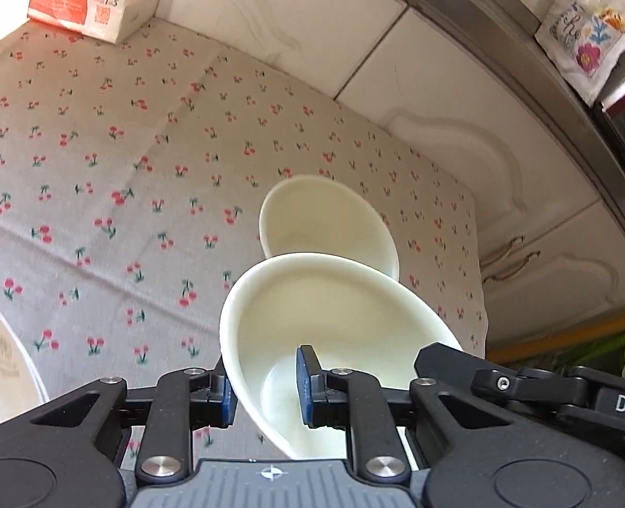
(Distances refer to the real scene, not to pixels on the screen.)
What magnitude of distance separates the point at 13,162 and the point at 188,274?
0.140 metres

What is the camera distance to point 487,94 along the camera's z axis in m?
0.349

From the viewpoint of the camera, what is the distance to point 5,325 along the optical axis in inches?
5.13

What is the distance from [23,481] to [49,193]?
0.204 m

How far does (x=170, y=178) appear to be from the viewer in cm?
24.5

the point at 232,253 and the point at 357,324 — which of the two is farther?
the point at 232,253

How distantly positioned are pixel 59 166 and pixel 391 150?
31.5 centimetres

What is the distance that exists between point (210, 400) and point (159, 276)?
0.422 feet

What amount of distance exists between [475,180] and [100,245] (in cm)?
41.6

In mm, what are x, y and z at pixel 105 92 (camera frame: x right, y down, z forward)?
(-156, -127, 249)

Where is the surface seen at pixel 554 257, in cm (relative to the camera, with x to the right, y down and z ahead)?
(38.5, 0.2, 53.0)

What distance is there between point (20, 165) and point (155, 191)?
95 millimetres

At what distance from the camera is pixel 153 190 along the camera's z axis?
0.234 metres

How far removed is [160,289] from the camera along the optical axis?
0.207 metres

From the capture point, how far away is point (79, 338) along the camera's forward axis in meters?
0.170

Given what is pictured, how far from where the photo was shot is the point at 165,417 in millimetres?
77

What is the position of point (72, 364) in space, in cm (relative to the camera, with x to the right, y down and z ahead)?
(-11.9, 5.5, 16.2)

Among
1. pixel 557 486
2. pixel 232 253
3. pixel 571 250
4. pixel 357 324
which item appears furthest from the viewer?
pixel 571 250

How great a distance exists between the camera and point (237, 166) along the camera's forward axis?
0.279m

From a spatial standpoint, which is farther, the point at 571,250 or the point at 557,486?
the point at 571,250

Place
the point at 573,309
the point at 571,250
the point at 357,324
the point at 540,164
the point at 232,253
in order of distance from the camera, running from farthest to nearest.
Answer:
the point at 573,309
the point at 571,250
the point at 540,164
the point at 232,253
the point at 357,324

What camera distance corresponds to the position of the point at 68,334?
167 millimetres

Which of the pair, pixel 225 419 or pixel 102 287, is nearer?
pixel 225 419
